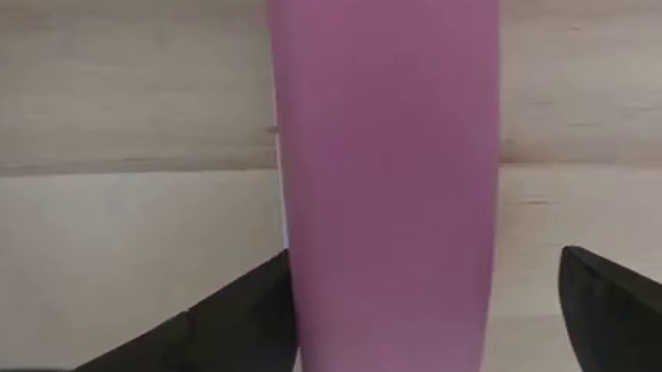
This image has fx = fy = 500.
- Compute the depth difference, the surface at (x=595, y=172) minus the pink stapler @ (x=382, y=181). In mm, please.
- 62 millimeters
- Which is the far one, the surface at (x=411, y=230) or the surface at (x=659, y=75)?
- the surface at (x=659, y=75)
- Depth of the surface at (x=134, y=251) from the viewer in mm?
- 138 millimeters
